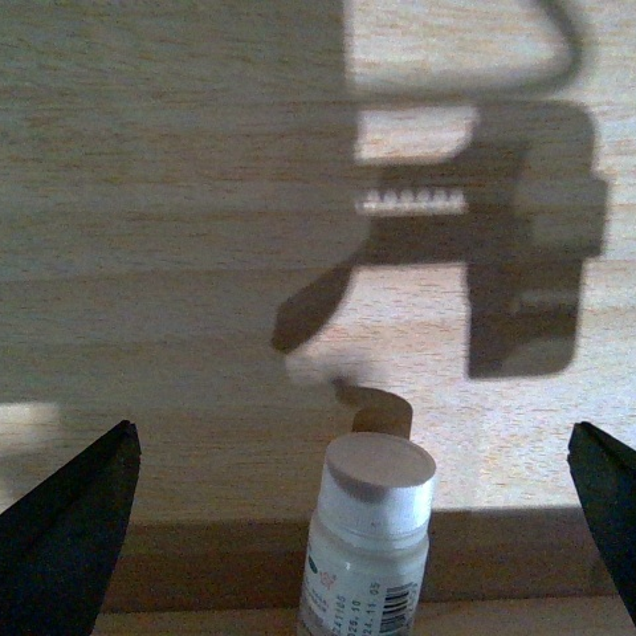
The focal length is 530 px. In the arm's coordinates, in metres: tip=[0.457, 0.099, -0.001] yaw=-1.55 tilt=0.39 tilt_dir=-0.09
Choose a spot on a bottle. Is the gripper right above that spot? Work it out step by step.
Bottle: at (371, 531)
Spot straight below the gripper: (332, 395)
Gap right in the picture ≈ 0.007 m
Gap up in the picture ≈ -0.025 m
Picture right, in the arm's axes = (cos(yaw), sin(yaw)) = (cos(-1.55), sin(-1.55)) = (0.021, -1.000)
Picture up, in the arm's axes = (-sin(yaw), cos(yaw)) = (1.000, 0.021)
Move = gap right · picture right + gap up · picture up = 0.007 · (0.021, -1.000) + (-0.025) · (1.000, 0.021) = (-0.025, -0.008) m
New position = tip + move = (0.457, 0.099) + (-0.025, -0.008) = (0.432, 0.091) m
Distance to move = √((-0.025)² + (-0.008)²) = 0.026 m
Lined up (within 0.02 m)? 0.026 ≥ 0.02, so no
